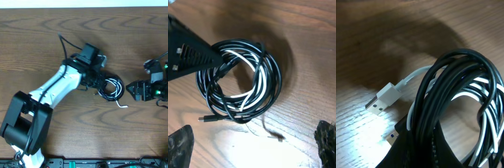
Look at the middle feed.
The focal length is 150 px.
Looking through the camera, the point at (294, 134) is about 22 cm away.
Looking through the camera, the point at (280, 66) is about 24 cm away.
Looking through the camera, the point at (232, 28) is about 28 cm away.
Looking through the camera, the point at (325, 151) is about 9 cm away.
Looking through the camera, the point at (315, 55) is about 22 cm away.
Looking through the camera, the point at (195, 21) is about 32 cm away.
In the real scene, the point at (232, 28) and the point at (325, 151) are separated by 25 cm, point to point.
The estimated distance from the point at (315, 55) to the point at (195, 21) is 26 cm.
